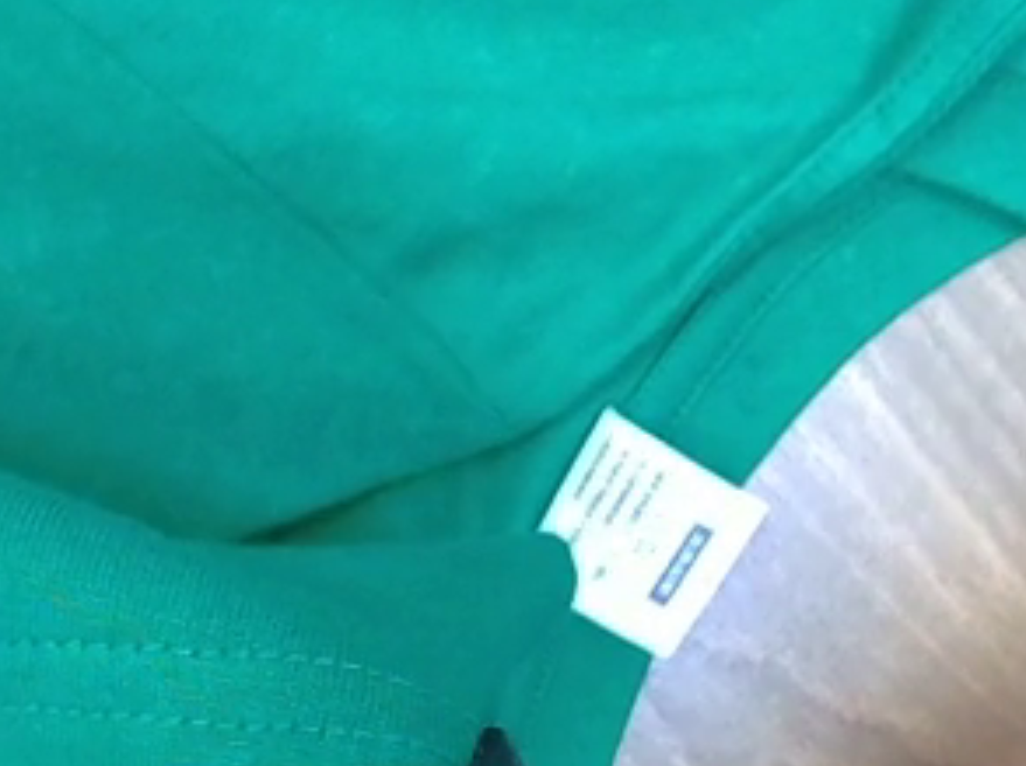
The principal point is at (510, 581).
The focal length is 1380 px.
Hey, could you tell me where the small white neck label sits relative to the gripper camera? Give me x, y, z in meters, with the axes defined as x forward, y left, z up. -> (0.225, -0.023, 0.009)
